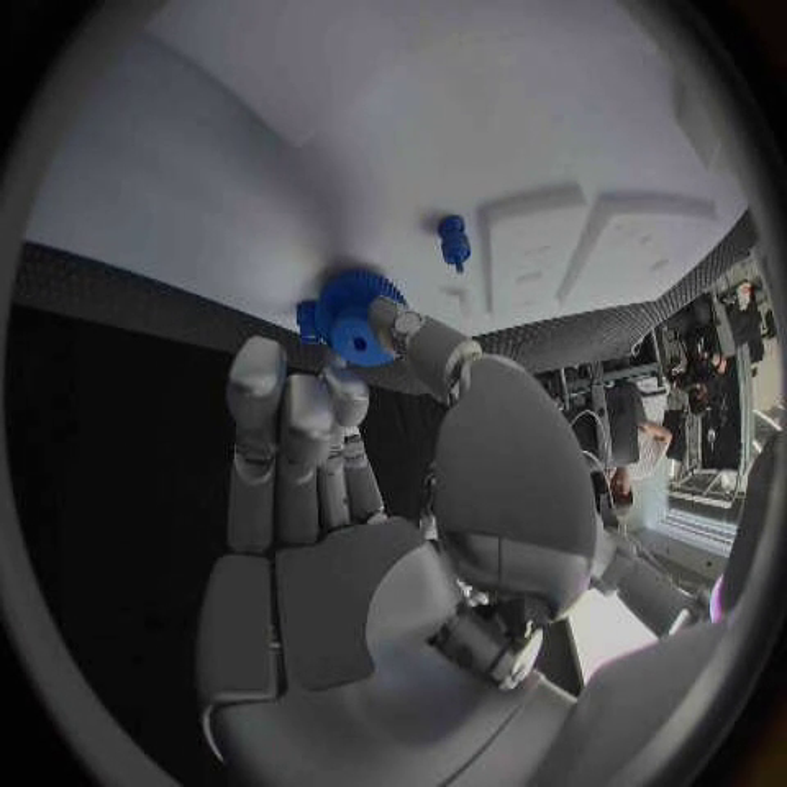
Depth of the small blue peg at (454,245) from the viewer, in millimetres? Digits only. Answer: 89
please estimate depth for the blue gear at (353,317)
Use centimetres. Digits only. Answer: 11.7
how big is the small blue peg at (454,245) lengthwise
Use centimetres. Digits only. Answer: 2.4
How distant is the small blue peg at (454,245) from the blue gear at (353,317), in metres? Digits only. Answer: 0.060
